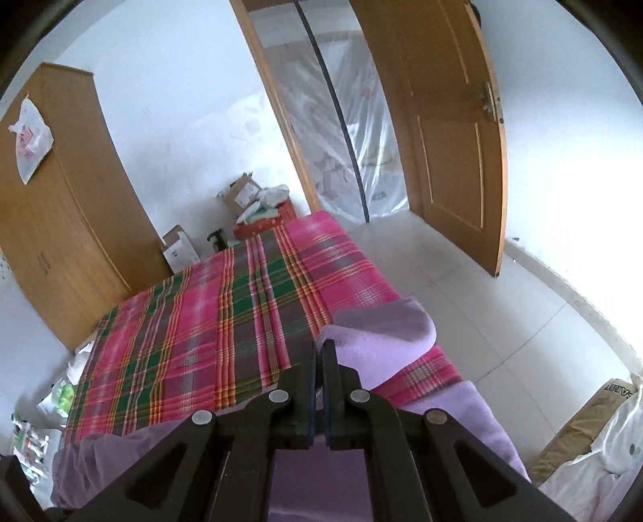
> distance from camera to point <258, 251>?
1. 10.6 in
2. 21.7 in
2
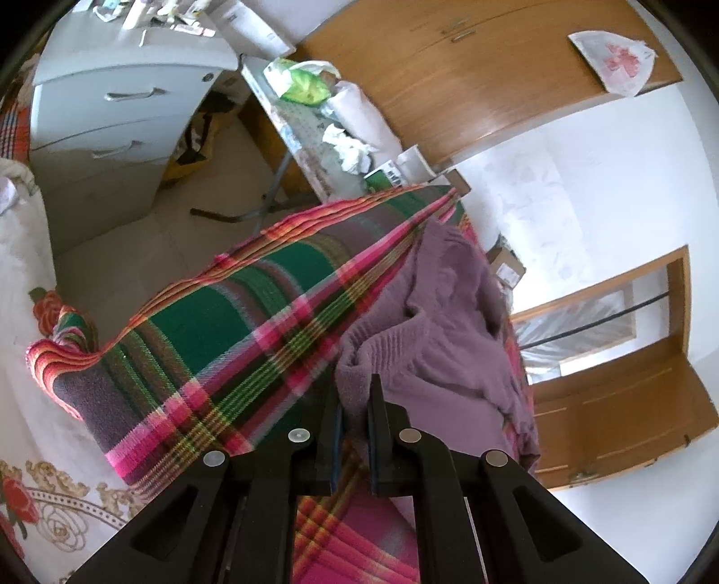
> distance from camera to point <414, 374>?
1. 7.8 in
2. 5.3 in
1
